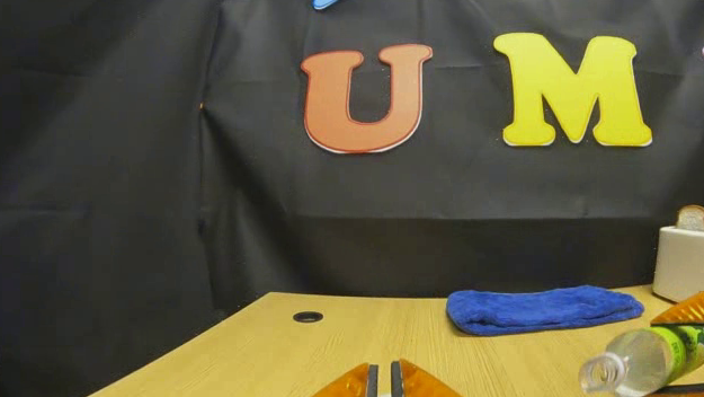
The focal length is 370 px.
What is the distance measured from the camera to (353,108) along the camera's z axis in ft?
2.536

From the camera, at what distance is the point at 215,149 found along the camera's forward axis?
0.829m

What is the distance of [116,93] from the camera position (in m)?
0.624

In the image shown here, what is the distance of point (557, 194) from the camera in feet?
2.026

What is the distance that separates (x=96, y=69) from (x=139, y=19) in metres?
0.189

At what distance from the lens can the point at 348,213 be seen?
2.427ft

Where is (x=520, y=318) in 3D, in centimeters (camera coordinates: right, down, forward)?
(25.6, 20.6, 47.7)

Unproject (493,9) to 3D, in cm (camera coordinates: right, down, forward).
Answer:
(31.6, -50.7, 68.4)

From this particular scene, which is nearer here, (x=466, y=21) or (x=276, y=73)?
(x=466, y=21)

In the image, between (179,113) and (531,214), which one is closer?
(531,214)

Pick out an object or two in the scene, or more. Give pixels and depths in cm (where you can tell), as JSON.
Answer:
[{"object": "toaster", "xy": [697, 257]}, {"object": "wooden table", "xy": [202, 390], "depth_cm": 31.3}, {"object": "blue towel", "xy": [540, 308], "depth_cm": 50.2}, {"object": "water bottle", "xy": [649, 359]}]

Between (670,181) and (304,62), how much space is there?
890mm

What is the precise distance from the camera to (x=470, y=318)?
1.579ft

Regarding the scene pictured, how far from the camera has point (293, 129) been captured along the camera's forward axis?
0.799 meters

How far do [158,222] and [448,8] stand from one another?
0.866 metres

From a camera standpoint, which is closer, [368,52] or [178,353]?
[178,353]

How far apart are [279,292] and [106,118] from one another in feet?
1.878

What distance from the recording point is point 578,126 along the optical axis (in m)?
0.610
